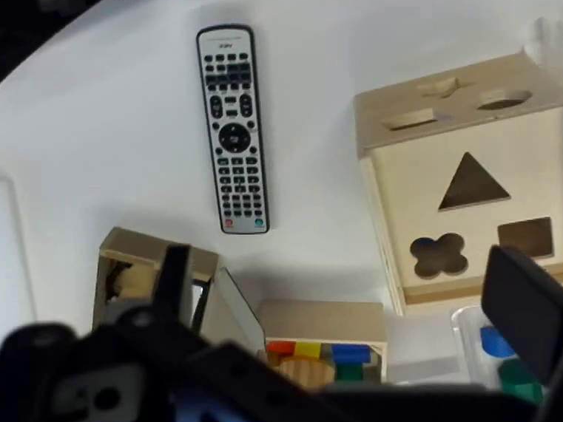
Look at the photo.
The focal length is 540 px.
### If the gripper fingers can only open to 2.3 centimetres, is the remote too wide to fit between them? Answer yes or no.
yes

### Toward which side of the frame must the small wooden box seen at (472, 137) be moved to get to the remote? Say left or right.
left

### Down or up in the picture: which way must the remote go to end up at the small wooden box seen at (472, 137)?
down

